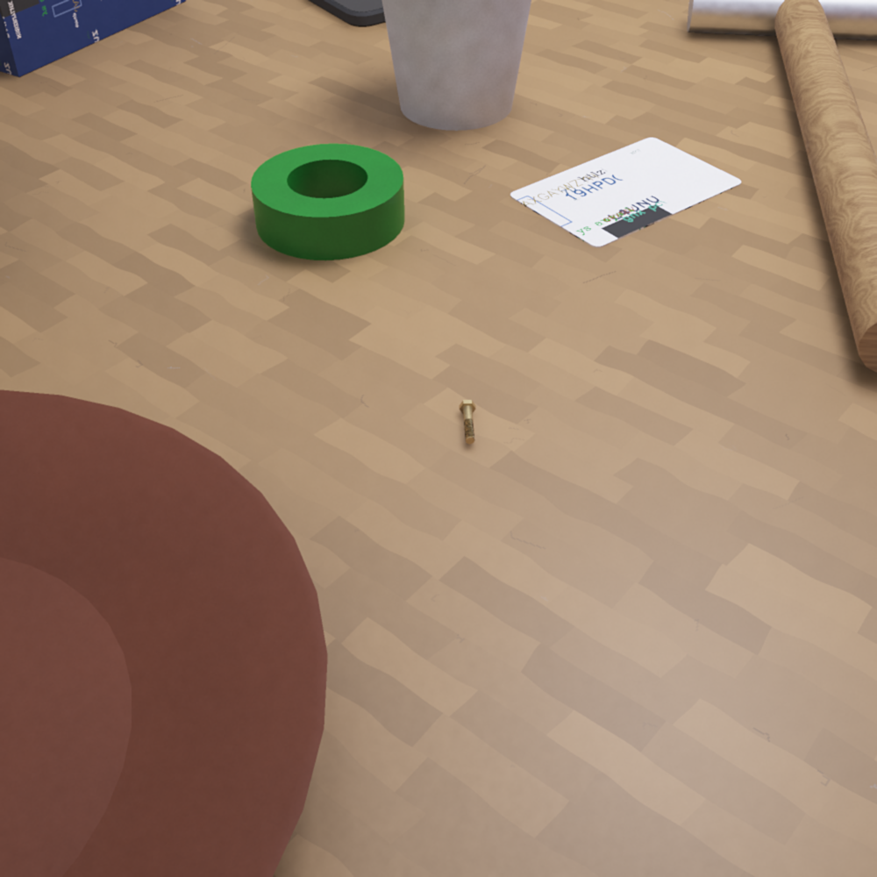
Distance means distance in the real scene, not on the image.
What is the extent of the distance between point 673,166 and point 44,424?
29.2cm

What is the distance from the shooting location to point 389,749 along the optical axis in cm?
26.3

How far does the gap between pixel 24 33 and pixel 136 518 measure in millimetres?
354

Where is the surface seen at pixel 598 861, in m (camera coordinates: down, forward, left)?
(0.093, 0.242, -0.035)

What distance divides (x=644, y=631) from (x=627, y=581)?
0.057 feet

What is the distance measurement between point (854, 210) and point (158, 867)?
0.33 metres

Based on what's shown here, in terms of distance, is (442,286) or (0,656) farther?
(442,286)

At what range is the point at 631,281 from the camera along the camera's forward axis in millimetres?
414

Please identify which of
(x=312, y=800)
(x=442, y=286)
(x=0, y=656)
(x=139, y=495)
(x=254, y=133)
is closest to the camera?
(x=312, y=800)

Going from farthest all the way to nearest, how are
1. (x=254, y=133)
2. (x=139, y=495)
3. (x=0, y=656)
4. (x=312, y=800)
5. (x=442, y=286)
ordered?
1. (x=254, y=133)
2. (x=442, y=286)
3. (x=139, y=495)
4. (x=0, y=656)
5. (x=312, y=800)

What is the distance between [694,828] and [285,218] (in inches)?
10.53

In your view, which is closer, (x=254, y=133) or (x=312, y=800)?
(x=312, y=800)

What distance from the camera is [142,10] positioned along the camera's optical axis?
0.61 meters

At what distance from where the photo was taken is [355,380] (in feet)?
1.22

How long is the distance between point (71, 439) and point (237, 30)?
1.181ft

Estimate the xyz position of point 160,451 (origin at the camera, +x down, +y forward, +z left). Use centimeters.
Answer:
(0.4, 31.2, 7.9)

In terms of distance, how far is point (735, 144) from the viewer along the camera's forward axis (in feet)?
1.63

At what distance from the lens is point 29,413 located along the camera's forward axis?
32.5 cm

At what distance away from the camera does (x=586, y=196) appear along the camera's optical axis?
18.16 inches

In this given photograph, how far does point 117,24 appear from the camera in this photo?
1.960 feet

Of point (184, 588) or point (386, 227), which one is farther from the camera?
point (386, 227)

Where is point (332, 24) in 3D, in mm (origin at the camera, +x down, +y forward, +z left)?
(-228, 608, 58)

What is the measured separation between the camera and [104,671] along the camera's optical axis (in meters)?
0.28
